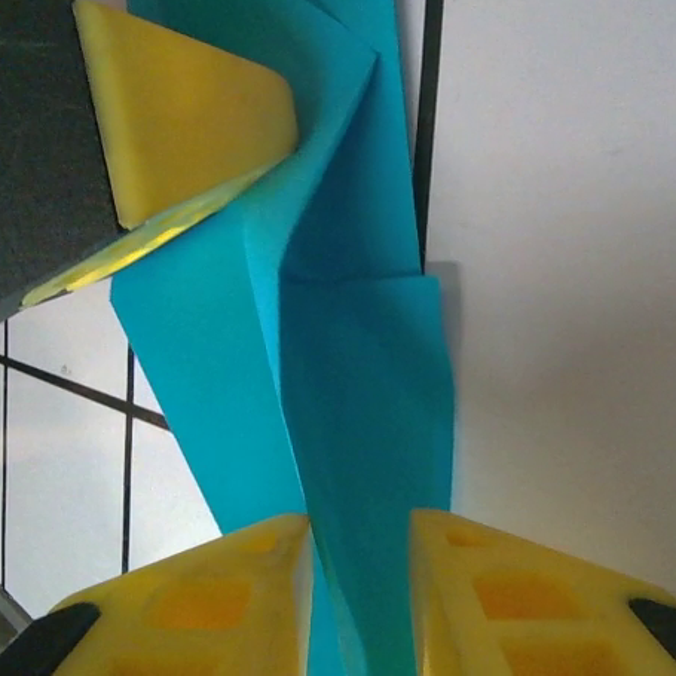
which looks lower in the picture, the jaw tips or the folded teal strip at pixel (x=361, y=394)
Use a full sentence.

In the picture, the jaw tips appear lower than the folded teal strip at pixel (x=361, y=394).

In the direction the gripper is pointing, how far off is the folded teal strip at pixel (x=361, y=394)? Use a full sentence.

Only counting the approach direction, the folded teal strip at pixel (x=361, y=394) is forward of the fingertip plane by 2.8 centimetres.

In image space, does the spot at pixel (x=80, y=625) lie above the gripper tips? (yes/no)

No.

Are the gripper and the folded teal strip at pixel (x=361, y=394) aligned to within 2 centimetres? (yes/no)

yes

